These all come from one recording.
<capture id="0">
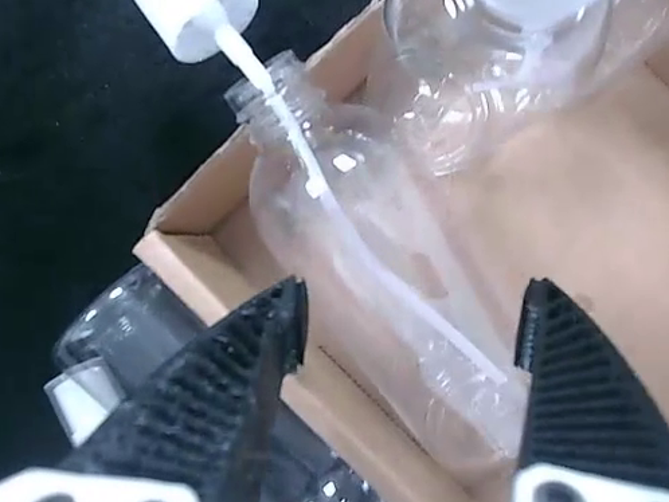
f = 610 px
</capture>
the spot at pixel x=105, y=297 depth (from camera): 19.0cm
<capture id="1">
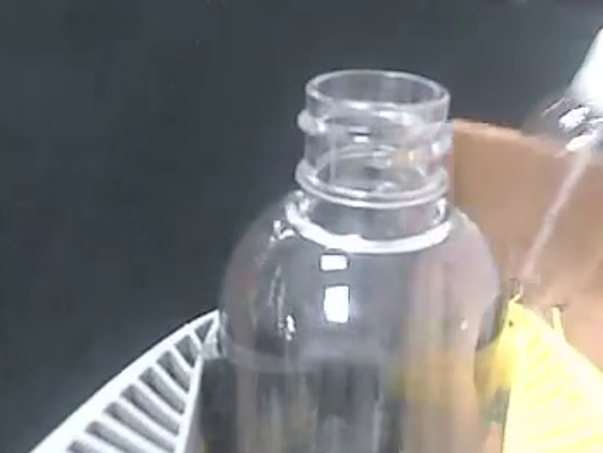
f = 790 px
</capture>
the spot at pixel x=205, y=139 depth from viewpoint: 37.5cm
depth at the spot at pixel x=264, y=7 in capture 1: 48.5cm
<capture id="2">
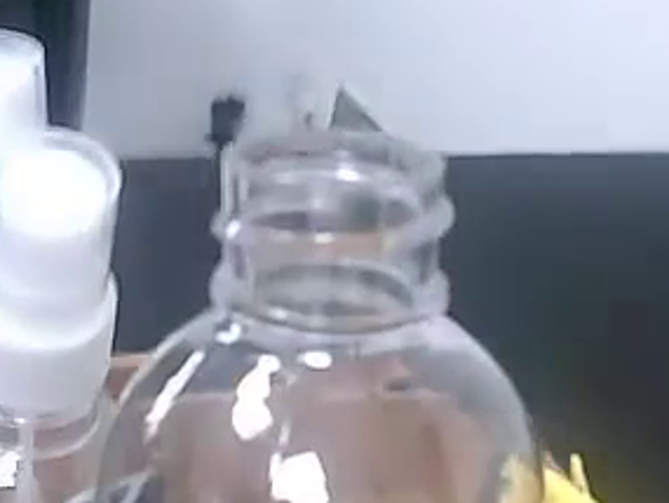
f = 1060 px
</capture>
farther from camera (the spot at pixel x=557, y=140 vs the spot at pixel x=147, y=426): the spot at pixel x=557, y=140
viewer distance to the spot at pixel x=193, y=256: 46.6cm
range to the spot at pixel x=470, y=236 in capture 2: 52.3cm
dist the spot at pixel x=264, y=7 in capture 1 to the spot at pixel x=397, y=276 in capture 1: 40.9cm
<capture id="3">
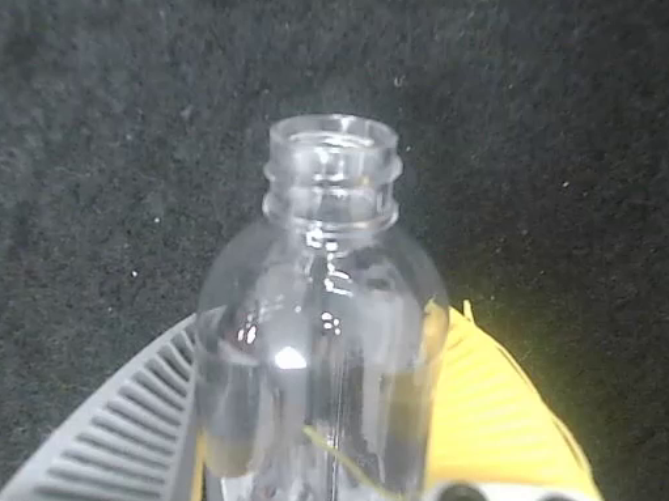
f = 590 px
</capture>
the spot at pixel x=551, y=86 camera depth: 11.7cm
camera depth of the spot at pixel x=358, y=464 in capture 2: 9.1cm
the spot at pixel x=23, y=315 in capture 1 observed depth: 28.6cm
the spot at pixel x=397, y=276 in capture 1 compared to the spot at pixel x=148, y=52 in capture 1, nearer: the spot at pixel x=397, y=276 in capture 1
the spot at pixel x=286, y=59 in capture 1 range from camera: 44.3cm
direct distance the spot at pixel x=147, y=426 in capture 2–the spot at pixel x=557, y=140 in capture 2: 97.1cm
